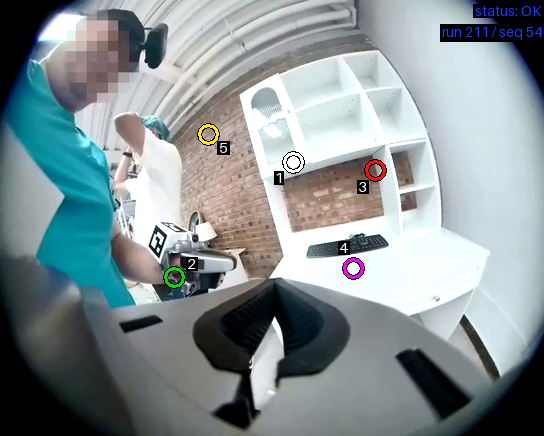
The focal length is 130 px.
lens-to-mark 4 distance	50 centimetres
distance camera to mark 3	76 centimetres
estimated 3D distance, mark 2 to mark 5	159 centimetres
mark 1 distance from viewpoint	66 centimetres
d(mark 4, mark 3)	72 centimetres
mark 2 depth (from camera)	20 centimetres
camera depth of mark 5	124 centimetres
